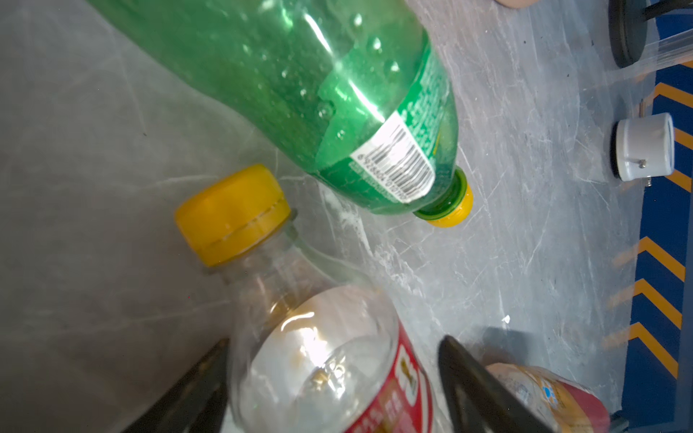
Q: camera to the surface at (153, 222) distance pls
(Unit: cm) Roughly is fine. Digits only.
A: 9
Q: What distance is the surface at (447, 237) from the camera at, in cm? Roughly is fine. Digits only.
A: 17
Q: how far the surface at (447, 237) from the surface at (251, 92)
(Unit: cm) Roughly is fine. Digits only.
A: 16
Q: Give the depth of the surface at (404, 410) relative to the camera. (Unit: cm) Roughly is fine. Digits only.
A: 7
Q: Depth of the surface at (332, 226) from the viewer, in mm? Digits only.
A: 126
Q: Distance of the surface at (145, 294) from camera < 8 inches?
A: Yes.
